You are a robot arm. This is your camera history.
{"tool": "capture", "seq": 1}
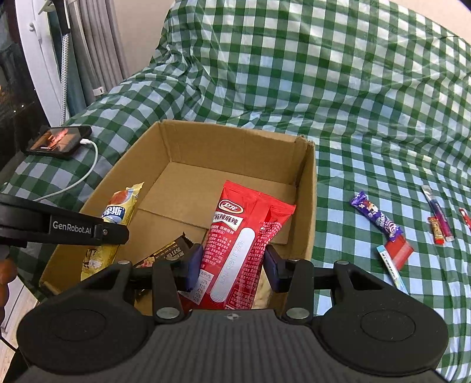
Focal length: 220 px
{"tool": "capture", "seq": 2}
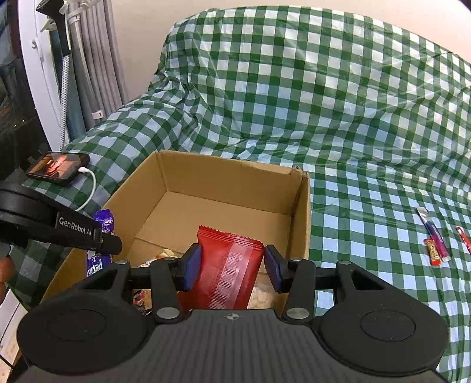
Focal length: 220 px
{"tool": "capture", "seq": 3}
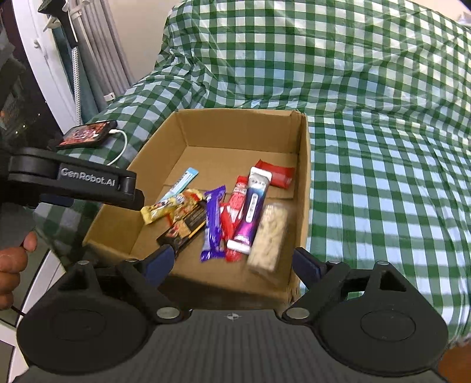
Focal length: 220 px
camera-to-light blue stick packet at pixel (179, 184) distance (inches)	17
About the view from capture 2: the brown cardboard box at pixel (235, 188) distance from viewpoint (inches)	16
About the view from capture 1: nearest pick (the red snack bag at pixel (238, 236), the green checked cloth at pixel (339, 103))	red snack bag
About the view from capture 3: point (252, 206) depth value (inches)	14
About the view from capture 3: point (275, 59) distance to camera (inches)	22
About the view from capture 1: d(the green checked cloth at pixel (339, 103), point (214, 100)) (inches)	13
